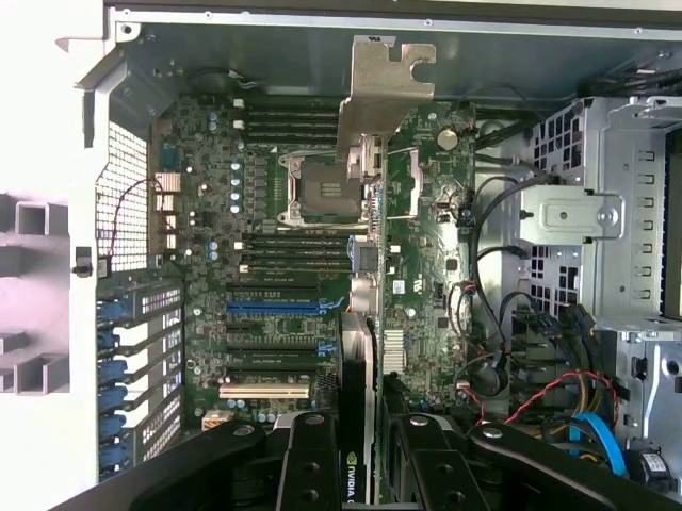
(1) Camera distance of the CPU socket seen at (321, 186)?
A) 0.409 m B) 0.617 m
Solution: A)
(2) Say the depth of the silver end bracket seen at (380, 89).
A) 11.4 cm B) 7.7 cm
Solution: A)
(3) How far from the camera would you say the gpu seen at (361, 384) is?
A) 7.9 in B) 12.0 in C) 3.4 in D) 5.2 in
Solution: D)
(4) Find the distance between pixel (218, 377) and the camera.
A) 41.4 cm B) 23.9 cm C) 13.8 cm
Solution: A)
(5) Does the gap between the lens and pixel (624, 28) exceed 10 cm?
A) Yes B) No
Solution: A)
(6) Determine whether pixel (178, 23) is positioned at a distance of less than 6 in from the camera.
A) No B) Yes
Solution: A)
